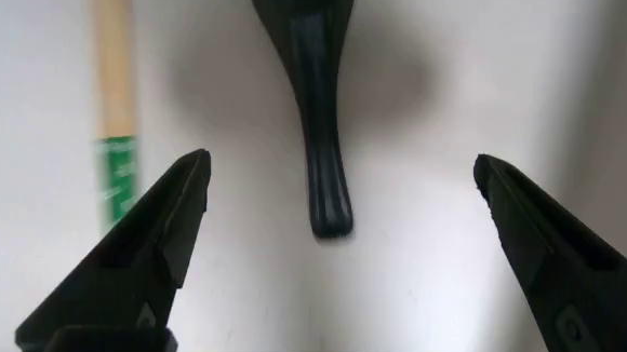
Tell me how far into the scene pixel (59,270) sits, measured from the camera.

19.9cm

How much larger is the depth of pixel (351,185) than that of pixel (552,340)?

11.1cm

Given pixel (118,293) and pixel (445,217), return the one closer to the camera.

pixel (118,293)

What is the distance between the camera and pixel (330,97)?

16.9cm

What distance is pixel (1,156) from the camera at?

18.3cm

